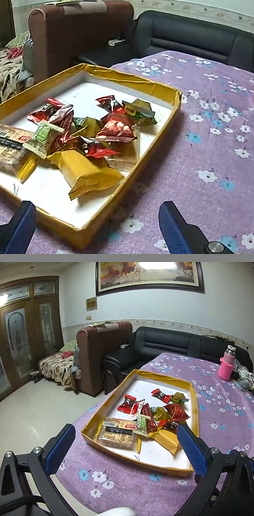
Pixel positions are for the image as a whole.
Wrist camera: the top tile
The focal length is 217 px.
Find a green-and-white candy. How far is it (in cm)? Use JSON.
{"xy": [44, 138], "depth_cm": 26.2}
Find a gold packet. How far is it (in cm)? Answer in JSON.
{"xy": [89, 173], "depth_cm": 21.7}
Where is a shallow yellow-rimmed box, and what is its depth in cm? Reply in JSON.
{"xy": [128, 182], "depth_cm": 21.0}
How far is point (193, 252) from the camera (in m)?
0.072
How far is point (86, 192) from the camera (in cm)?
22.2
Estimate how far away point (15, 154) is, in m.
0.253
